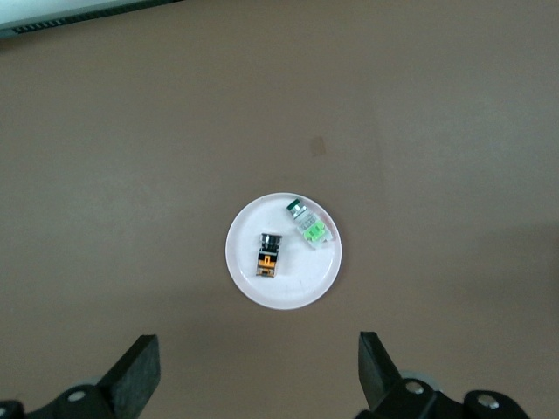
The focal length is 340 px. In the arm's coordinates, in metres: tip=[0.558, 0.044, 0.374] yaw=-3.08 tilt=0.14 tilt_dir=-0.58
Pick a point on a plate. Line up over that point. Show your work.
Plate: at (307, 270)
Going straight down, the gripper lands at: (302, 249)
Gap right in the picture ≈ 0.007 m
Gap up in the picture ≈ -0.033 m
Picture right, in the arm's axes = (cos(yaw), sin(yaw)) = (cos(-3.08), sin(-3.08)) = (-0.998, -0.062)
Picture up, in the arm's axes = (-sin(yaw), cos(yaw)) = (0.062, -0.998)
Move = gap right × picture right + gap up × picture up = 0.007 × (-0.998, -0.062) + (-0.033) × (0.062, -0.998) = (-0.009, 0.033) m
New position = tip + move = (0.558, 0.044) + (-0.009, 0.033) = (0.549, 0.077) m
Length of the move = √((-0.009)² + 0.033²) = 0.034 m
Lined up before moving (within 0.02 m)? 0.034 ≥ 0.02, so no
